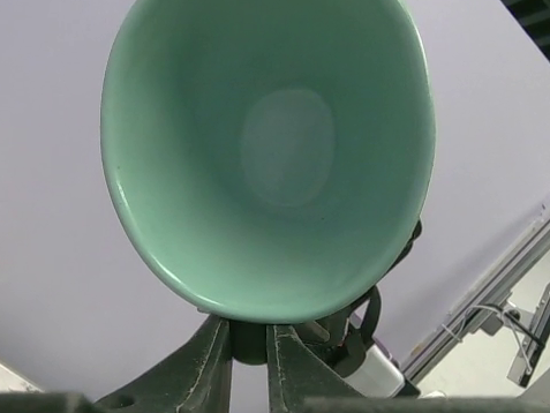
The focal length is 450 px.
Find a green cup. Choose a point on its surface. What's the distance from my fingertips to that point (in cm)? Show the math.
Where the fingertips would meet: at (250, 317), depth: about 14.9 cm
Green cup: at (268, 133), depth: about 15.1 cm
Forward = object depth - fingertip depth = 15.1 - 14.9 = 0.2 cm
Right of the fingertips: about 0.6 cm
Down from the fingertips: about -6.1 cm
Distance = sqrt(forward^2 + right^2 + down^2) = sqrt(0.2^2 + 0.6^2 + (-6.1)^2) = 6.1 cm
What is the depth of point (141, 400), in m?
0.074
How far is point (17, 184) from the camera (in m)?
0.706
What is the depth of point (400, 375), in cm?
52.3
